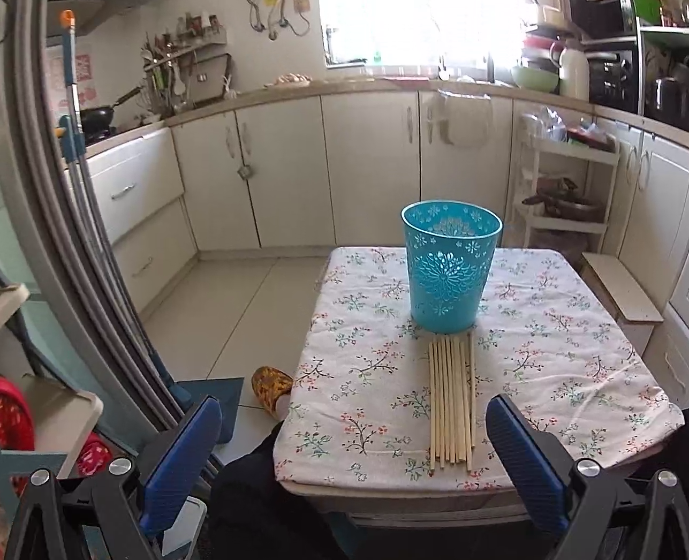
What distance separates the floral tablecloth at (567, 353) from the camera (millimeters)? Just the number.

384

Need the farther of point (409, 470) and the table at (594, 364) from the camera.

table at (594, 364)

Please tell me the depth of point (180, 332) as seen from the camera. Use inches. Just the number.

46.9

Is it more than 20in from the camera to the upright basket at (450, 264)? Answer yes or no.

no

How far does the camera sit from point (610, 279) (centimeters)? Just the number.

79.6

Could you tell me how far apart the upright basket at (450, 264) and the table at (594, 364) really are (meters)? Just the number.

0.262

